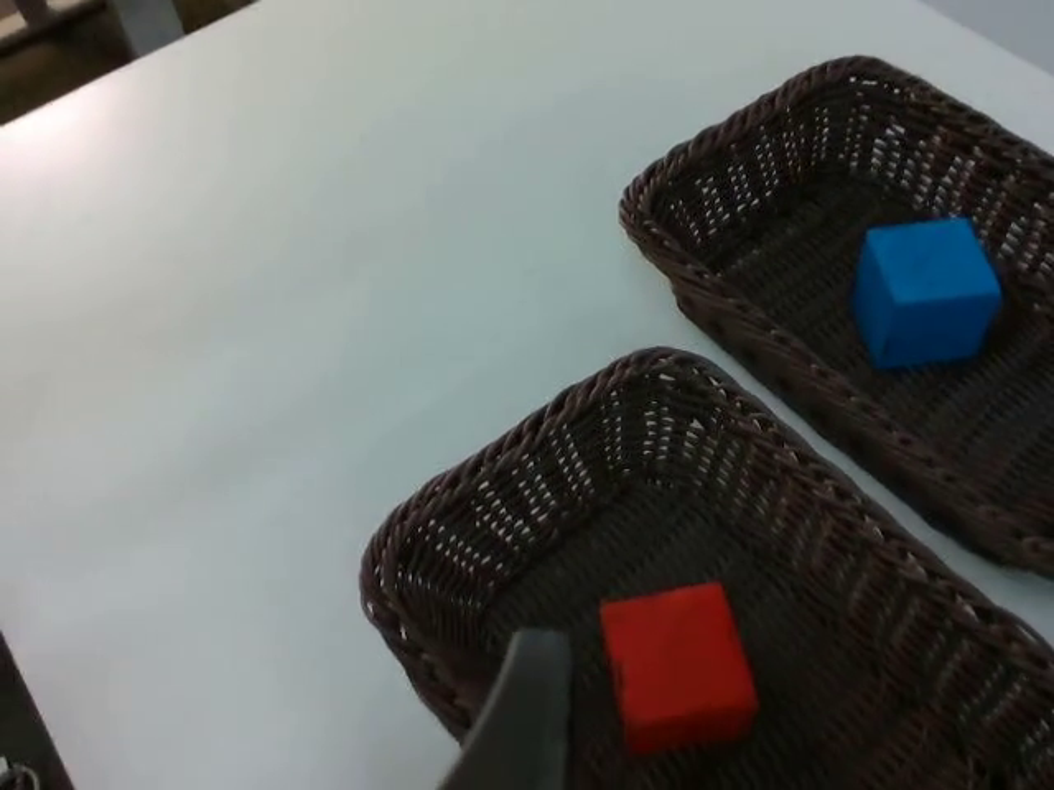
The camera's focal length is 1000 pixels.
the blue cube seen at (x=926, y=292) span across (cm)	7.4
the red cube seen at (x=676, y=667) ↔ the blue cube seen at (x=926, y=292) distance (cm)	21.7
the red cube seen at (x=676, y=667) aperture needed (cm)	5.1
